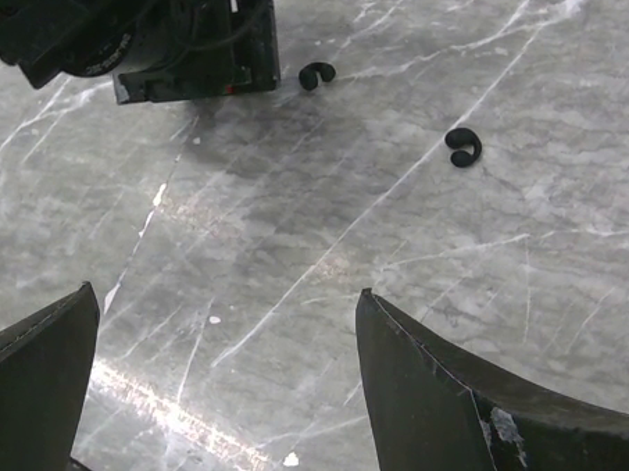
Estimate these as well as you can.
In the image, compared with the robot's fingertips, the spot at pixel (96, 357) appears lower.
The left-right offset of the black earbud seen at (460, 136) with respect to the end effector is 5.9 in right.
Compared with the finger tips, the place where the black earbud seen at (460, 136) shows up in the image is higher.
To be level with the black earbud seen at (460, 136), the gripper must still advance 8.2 in.
